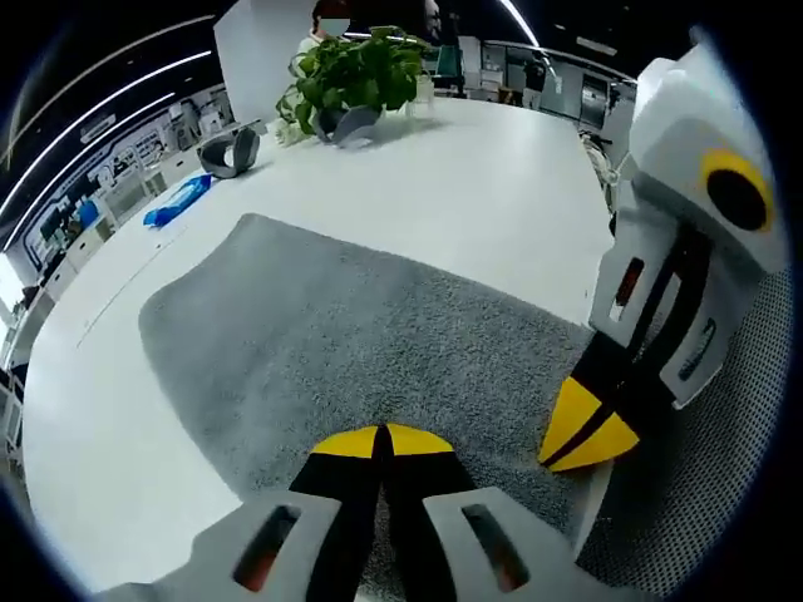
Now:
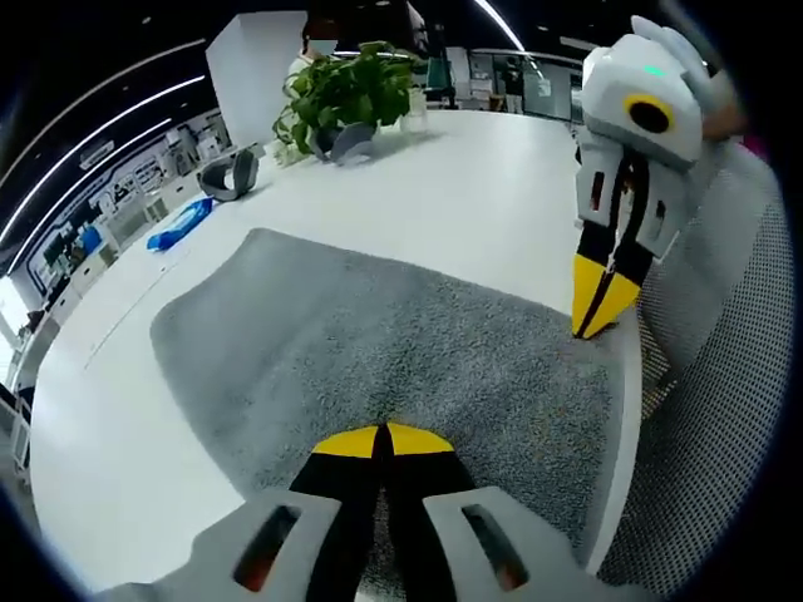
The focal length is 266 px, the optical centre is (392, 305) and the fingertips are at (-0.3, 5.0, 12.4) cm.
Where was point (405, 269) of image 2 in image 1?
[401, 263]
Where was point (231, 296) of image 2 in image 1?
[224, 277]
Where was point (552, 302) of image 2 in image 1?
[546, 304]
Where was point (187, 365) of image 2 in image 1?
[177, 357]
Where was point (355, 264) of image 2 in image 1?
[350, 256]
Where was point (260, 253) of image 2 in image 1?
[252, 240]
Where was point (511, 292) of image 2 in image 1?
[507, 292]
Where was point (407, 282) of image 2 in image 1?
[403, 278]
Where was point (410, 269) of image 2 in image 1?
[407, 263]
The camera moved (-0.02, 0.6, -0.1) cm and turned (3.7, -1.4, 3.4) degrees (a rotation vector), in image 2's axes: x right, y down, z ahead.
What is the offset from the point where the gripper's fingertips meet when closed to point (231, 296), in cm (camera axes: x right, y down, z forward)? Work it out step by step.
In image 1: (224, 277)
Lens distortion: too large to triangulate
Estimated depth ≈ 21.0 cm
Right of the camera ≈ -14.6 cm
Down from the camera ≈ -0.8 cm
Offset = (right, down, depth) - fingertips = (-14.6, -0.8, 21.0) - (-0.3, 5.0, 12.4) = (-14.3, -5.8, 8.6) cm
Between the fingers? no
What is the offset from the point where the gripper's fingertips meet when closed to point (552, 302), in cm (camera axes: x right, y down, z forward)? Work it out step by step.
In image 1: (546, 304)
Lens distortion: too large to triangulate
Estimated depth ≈ 17.0 cm
Right of the camera ≈ 11.8 cm
Down from the camera ≈ -0.2 cm
Offset = (right, down, depth) - fingertips = (11.8, -0.2, 17.0) - (-0.3, 5.0, 12.4) = (12.1, -5.2, 4.6) cm
Between the fingers? no
